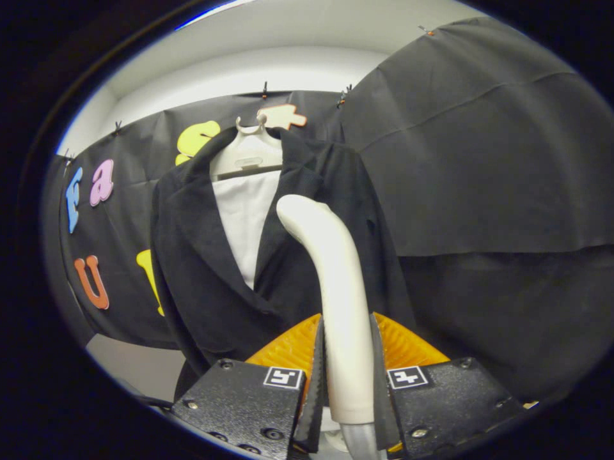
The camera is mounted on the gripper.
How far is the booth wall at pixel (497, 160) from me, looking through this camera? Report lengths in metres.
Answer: 0.223 metres
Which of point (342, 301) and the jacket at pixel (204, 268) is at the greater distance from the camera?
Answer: the jacket at pixel (204, 268)
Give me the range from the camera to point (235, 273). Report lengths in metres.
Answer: 0.264 metres
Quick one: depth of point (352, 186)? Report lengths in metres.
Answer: 0.315 metres
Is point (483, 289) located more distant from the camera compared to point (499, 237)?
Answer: yes
